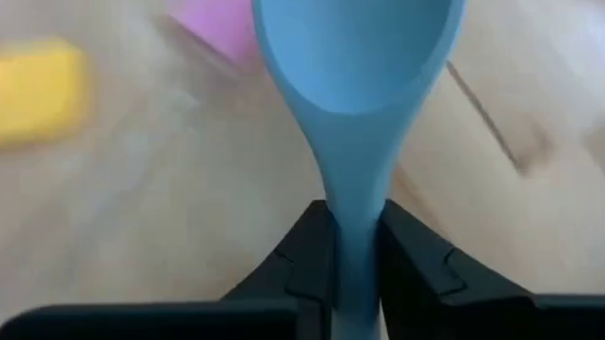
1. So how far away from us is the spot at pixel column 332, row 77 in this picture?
about 8.7 centimetres
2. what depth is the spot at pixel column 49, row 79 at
about 13.3 centimetres
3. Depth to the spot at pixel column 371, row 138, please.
about 8.6 centimetres
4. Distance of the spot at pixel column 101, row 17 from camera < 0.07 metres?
no
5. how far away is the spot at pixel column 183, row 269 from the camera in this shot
about 12.7 centimetres
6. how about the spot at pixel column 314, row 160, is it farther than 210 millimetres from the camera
no
